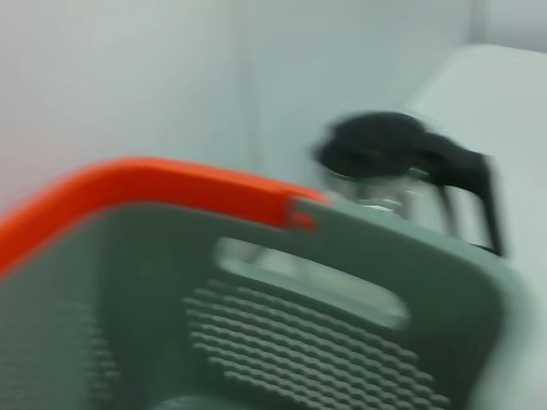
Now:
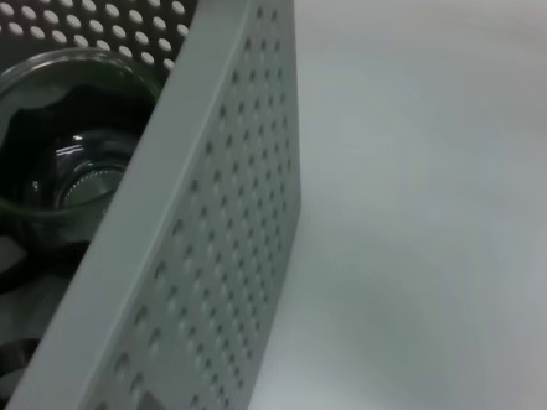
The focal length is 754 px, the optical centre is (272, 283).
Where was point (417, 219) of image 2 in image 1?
out of view
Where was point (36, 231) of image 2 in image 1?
out of view
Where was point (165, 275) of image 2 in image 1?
out of view
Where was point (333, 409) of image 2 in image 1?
out of view
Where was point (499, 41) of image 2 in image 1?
out of view
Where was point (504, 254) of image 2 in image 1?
out of view
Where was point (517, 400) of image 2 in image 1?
out of view
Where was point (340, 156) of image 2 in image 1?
out of view
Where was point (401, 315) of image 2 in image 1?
out of view
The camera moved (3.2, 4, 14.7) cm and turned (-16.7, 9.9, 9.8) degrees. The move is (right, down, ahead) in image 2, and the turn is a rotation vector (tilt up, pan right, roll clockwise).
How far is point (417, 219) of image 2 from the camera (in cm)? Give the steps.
Match in image 1: out of view, so can't triangulate
Depth by eye ≈ 29.8 cm
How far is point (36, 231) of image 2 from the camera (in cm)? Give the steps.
Match in image 1: out of view, so can't triangulate
Depth by eye ≈ 26.0 cm
